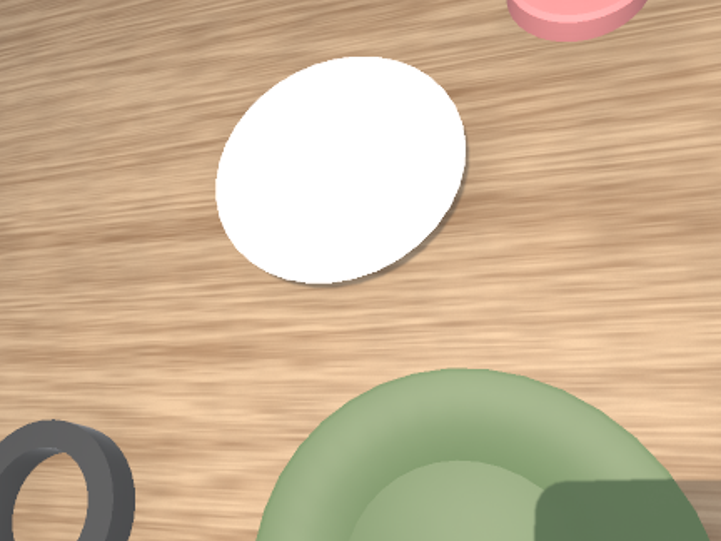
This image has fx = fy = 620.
> Can you see whether pixel (152, 99) or pixel (483, 426) is farther from the camera?
pixel (152, 99)
> Please tell me the depth of the plate at (481, 508) as seen from the camera. Answer in centimetres. Leave out the unit.
32.4
> Find the depth of pixel (337, 276). Answer in centimetres. Leave out the unit.
37.7
> Pixel (242, 478) — depth in centimetres? Leave out the unit.
36.1
